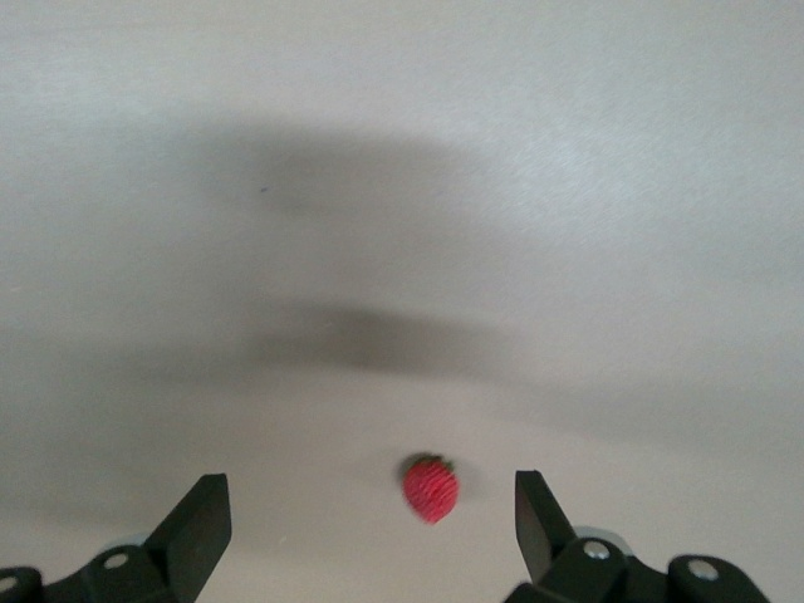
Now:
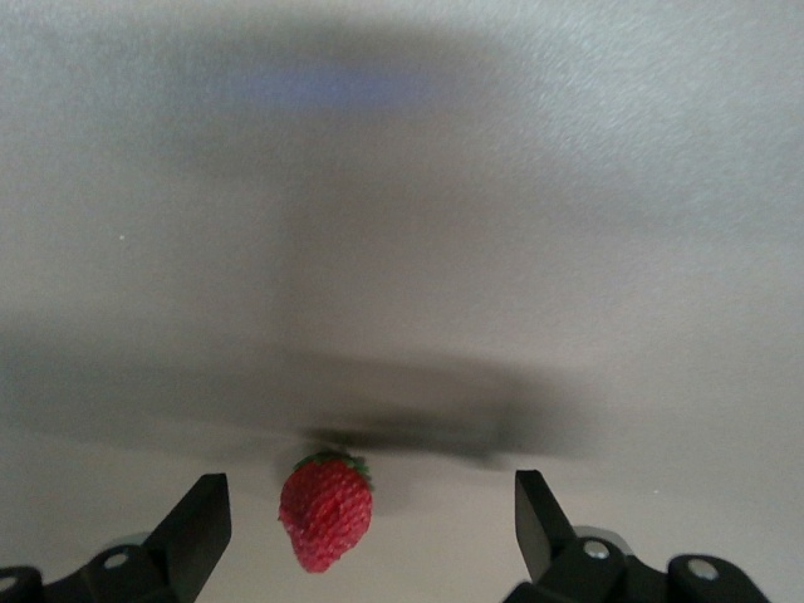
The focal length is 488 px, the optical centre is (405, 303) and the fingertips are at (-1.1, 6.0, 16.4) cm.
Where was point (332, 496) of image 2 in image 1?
[433, 484]
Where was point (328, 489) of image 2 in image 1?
[431, 480]
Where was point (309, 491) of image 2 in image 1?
[420, 482]
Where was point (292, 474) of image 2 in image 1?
[407, 471]
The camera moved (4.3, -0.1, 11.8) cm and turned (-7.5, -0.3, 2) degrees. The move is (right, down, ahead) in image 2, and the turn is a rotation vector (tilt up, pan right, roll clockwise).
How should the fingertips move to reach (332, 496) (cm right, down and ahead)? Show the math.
Match in image 1: (433, 484)
Lens distortion: small
With the camera's turn undone = (433, 484) rotated by (7.5, 0.3, -2) degrees = (439, 413)
Shift in x = 439 − 332 = 107 px
Pixels from centre = 439 − 405 = 34 px
Depth = (focal length × move right − pixels from centre × move ahead) / shift = (488 × 4.3 − 34 × 11.8) / 107 = (2098.4 − 401.2) / 107 = 1697.2 / 107 = 15.9 cm
Right of the camera = (x − centre x) × depth / focal length = (332 − 405) × 15.9 / 488 = -2.4 cm
Down from the camera = (y − centre y) × depth / focal length = (496 − 303) × 15.9 / 488 = 6.3 cm
Offset = (right, down, depth) − fingertips = (-2.4, 6.3, 15.9) − (-1.1, 6.0, 16.4) = (-1.3, 0.3, -0.5) cm
Between the fingers? yes
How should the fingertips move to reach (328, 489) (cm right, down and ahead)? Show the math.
Match in image 1: (431, 480)
Lens distortion: small
With the camera's turn undone = (431, 480) rotated by (7.5, 0.3, -2) degrees = (437, 410)
Shift in x = 437 − 328 = 109 px
Pixels from centre = 437 − 405 = 32 px
Depth = (focal length × move right − pixels from centre × move ahead) / shift = (488 × 4.3 − 32 × 11.8) / 109 = (2098.4 − 377.6) / 109 = 1720.8 / 109 = 15.8 cm
Right of the camera = (x − centre x) × depth / focal length = (328 − 405) × 15.8 / 488 = -2.5 cm
Down from the camera = (y − centre y) × depth / focal length = (489 − 303) × 15.8 / 488 = 6.0 cm
Offset = (right, down, depth) − fingertips = (-2.5, 6.0, 15.8) − (-1.1, 6.0, 16.4) = (-1.4, 0.0, -0.6) cm
Between the fingers? yes
